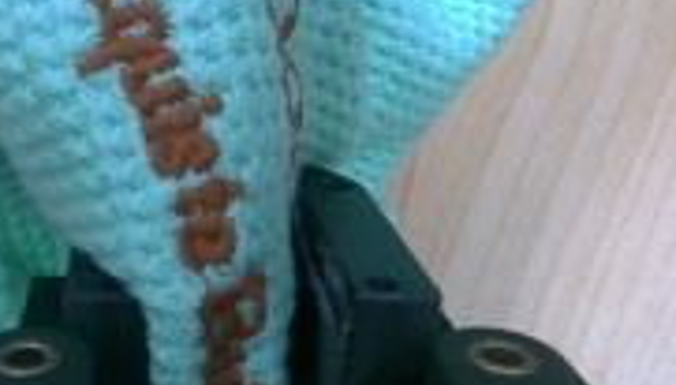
Depth reading at the point at [263, 293]?
(A) 1.8 in
(B) 9.1 in
(C) 3.1 in
(D) 5.3 in
Answer: C
Quick one: depth of the point at [326, 162]?
(A) 7.7 in
(B) 4.1 in
Answer: B
Work out how far the point at [95, 188] is from the point at [225, 192].
Answer: 0.5 in
Is it more than 1.3 in from the camera to the point at [95, 188]?
(A) No
(B) Yes
Answer: B
Of the point at [464, 13] and the point at [535, 252], which is a longer way from the camera?
(A) the point at [464, 13]
(B) the point at [535, 252]
Answer: B
What is the depth value of the point at [446, 256]?
(A) 11.8 in
(B) 6.9 in
(C) 20.1 in
(D) 34.3 in
Answer: B
